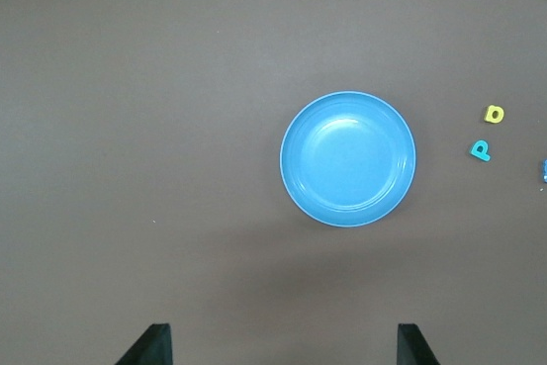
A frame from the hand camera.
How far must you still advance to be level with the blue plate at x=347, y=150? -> 41.5 centimetres.
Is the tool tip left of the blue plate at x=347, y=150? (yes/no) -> yes
